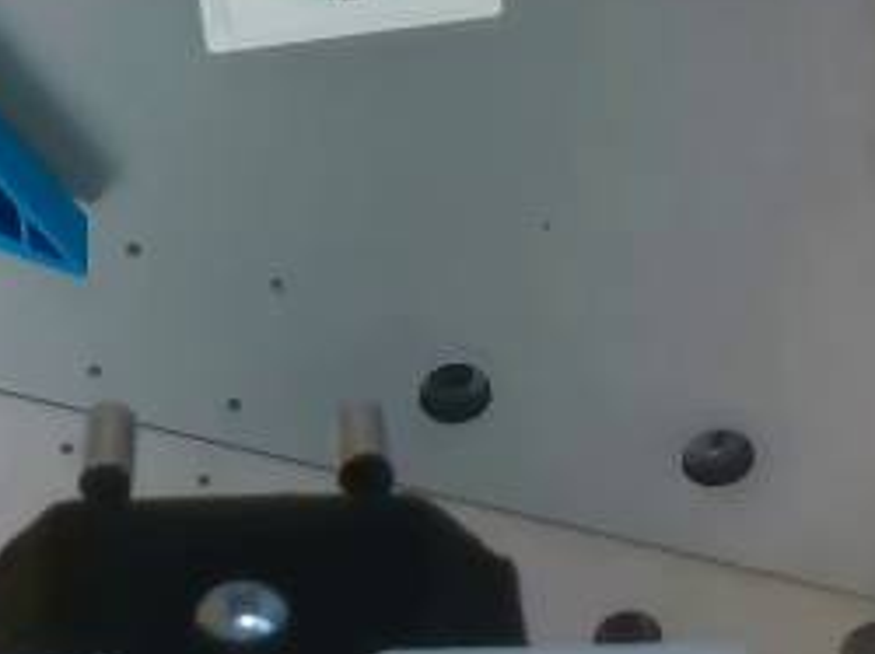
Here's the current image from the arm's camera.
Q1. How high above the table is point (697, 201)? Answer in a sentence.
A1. Measured up from the table, point (697, 201) is at 0.0 cm.

